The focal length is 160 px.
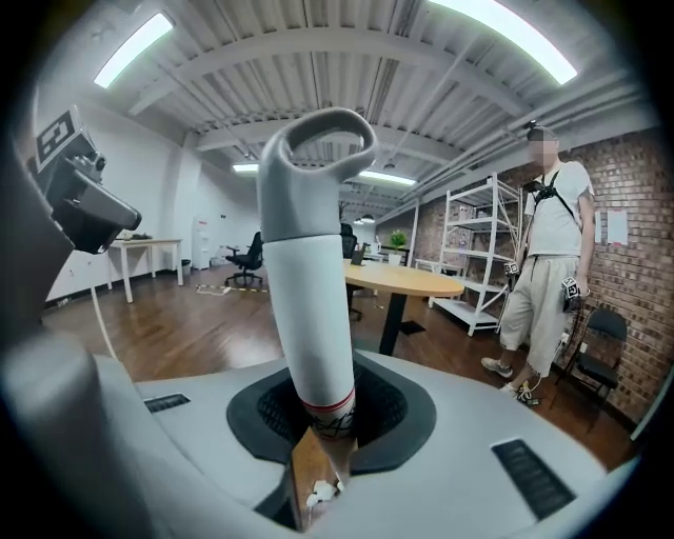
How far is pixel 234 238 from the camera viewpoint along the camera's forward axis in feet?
22.65

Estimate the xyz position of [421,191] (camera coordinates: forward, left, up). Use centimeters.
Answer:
(580.8, -351.1, 329.9)

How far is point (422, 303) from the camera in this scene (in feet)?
13.47

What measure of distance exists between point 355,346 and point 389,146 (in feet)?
14.96

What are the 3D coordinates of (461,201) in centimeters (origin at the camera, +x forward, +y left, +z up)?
(323.8, -312.0, 172.7)

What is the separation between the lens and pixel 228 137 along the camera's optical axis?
3262mm

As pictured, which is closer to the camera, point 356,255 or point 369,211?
point 356,255

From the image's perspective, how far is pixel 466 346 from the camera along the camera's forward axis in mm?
2082

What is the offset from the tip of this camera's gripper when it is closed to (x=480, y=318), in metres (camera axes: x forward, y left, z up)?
(2.343, -2.820, -0.888)

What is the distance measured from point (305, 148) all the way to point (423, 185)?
4.53m

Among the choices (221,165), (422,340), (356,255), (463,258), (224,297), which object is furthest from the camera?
(221,165)

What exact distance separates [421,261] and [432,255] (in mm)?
1341

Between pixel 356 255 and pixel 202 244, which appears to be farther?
pixel 202 244

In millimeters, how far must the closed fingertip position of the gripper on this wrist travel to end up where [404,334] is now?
2863

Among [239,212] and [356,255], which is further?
[239,212]

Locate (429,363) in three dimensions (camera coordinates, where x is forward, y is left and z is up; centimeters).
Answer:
(174.3, -119.4, -121.2)

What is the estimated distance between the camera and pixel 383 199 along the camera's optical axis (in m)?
8.10

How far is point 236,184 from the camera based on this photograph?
20.586 feet

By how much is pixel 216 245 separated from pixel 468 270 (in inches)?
352.93

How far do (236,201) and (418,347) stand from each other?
8687 mm

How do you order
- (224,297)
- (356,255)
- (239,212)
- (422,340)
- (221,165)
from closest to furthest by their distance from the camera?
(356,255)
(422,340)
(224,297)
(221,165)
(239,212)

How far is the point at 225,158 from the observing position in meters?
4.99

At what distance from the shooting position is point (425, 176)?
211.10 inches

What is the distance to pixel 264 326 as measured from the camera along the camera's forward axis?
7.418ft

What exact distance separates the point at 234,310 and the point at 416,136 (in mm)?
5841

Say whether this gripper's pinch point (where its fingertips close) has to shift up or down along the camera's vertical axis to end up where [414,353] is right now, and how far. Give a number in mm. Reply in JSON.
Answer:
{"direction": "down", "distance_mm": 1107}

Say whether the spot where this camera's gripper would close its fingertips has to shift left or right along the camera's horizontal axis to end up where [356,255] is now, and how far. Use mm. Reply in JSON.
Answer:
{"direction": "right", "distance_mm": 203}
